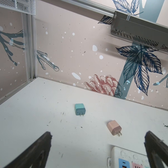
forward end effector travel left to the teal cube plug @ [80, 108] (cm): 26.3
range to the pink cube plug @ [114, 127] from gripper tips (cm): 31.9
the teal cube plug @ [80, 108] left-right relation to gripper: left
